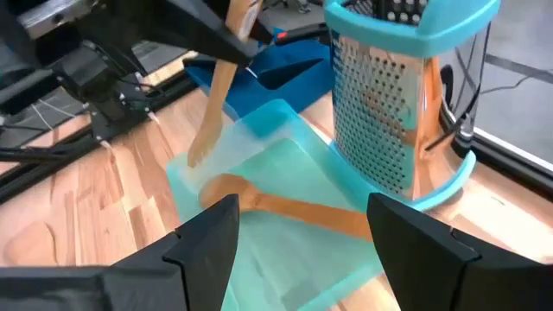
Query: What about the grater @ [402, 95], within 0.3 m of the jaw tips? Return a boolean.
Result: true
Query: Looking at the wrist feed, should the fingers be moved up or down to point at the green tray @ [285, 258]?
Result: Nudge it down.
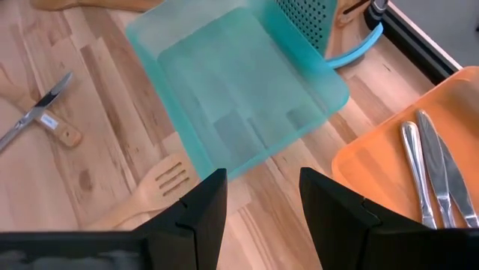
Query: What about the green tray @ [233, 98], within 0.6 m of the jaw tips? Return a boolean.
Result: true
